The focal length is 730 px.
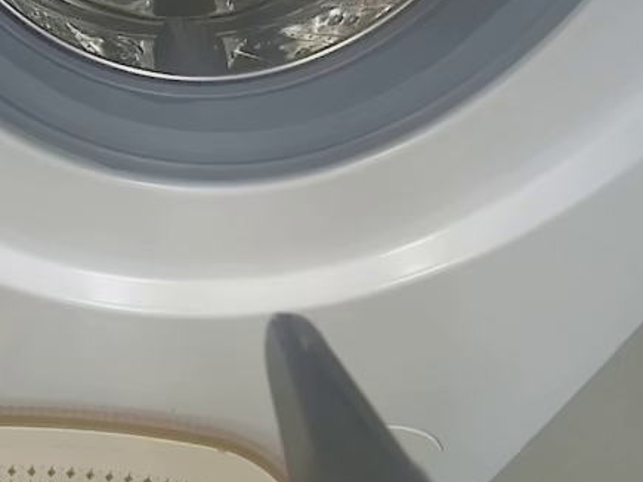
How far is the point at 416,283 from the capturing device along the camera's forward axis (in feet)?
1.358

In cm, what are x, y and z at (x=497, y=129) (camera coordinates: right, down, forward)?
(8.0, -5.3, 37.4)

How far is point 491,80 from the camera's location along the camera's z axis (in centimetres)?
35.6

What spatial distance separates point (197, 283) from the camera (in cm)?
39.8

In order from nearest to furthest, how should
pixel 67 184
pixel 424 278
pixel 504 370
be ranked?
1. pixel 67 184
2. pixel 424 278
3. pixel 504 370

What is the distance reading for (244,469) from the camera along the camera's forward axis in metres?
0.452

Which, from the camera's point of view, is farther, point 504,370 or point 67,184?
point 504,370

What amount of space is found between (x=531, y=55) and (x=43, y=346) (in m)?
0.286

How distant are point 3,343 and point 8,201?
9.3 centimetres

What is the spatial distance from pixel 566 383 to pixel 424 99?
246 mm

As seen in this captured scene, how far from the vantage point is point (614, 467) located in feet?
2.399

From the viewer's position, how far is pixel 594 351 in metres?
0.493

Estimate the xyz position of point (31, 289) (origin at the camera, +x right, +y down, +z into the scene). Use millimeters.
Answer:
(-148, 26, 360)

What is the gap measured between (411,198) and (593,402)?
1.565ft

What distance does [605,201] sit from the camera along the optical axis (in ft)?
1.310

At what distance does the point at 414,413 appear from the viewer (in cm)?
50.6

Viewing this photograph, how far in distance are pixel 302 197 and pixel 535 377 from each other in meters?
0.214

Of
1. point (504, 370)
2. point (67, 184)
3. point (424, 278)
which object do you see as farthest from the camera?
point (504, 370)

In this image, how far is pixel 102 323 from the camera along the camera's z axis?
0.387 meters

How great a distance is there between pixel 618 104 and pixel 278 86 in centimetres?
15.4

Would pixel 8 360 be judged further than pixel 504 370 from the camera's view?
No

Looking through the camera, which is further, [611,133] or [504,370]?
[504,370]

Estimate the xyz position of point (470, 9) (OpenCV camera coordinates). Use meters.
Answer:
(0.063, -0.101, 0.340)
